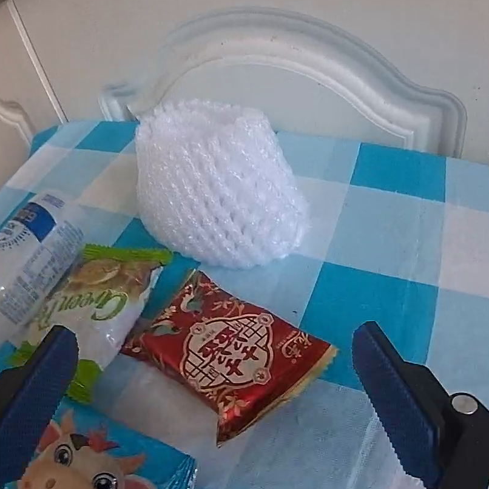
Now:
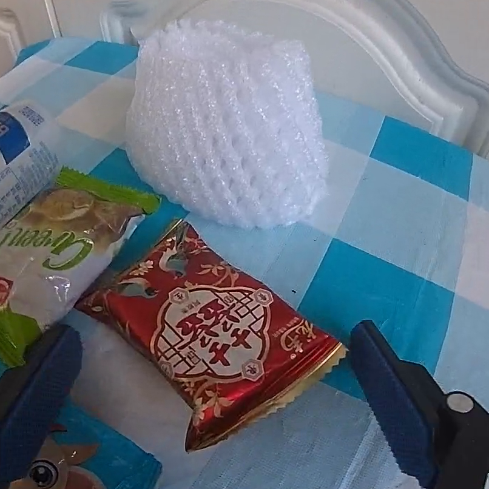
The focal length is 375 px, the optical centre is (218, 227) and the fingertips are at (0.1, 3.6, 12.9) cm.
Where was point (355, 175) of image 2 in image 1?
[338, 204]
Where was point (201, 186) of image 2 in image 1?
[203, 240]
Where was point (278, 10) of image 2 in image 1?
[250, 69]
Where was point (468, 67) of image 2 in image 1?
[423, 82]
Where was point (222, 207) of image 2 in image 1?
[224, 253]
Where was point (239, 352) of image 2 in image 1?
[249, 364]
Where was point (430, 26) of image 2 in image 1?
[381, 54]
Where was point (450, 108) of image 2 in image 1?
[418, 121]
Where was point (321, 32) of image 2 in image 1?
[290, 82]
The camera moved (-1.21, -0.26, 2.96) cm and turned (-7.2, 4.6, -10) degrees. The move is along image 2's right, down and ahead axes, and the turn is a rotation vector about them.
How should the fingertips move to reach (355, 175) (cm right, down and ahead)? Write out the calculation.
In image 1: (338, 204)
Lens distortion: small
Corrected for the turn = (338, 204) rotated by (7.2, -4.6, 10) degrees = (313, 176)
Shift in x = 313 - 355 = -42 px
Pixels from centre = 313 - 218 = 95 px
Depth = (focal length * move right - pixels from centre * move ahead) / shift = (375 * (-1.21) - 95 * 2.96) / (-42) = (-453.75 - 281.2) / (-42) = -734.95 / (-42) = 17.5 cm
Right of the camera ≈ 6.7 cm
Down from the camera ≈ -2.6 cm
From the fingertips = (right, down, depth) - fingertips = (6.7, -2.6, 17.5) - (0.1, 3.6, 12.9) = (6.6, -6.2, 4.6) cm
Between the fingers? no
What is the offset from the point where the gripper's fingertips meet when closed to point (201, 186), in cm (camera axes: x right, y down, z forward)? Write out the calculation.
In image 1: (203, 240)
Lens distortion: small
Corrected for the turn = (203, 240) rotated by (7.2, -4.6, 10) degrees = (175, 187)
Shift in x = 175 - 201 = -26 px
Pixels from centre = 175 - 218 = -43 px
Depth = (focal length * move right - pixels from centre * move ahead) / shift = (375 * (-1.21) - (-43) * 2.96) / (-26) = (-453.75 - (-127.28)) / (-26) = -326.47 / (-26) = 12.6 cm
Right of the camera = (x - centre x) * depth / focal length = (201 - 218) * 12.6 / 375 = -0.6 cm
Down from the camera = (y - centre y) * depth / focal length = (186 - 227) * 12.6 / 375 = -1.4 cm
From the fingertips = (right, down, depth) - fingertips = (-0.6, -1.4, 12.6) - (0.1, 3.6, 12.9) = (-0.7, -5.0, -0.3) cm
Between the fingers? no
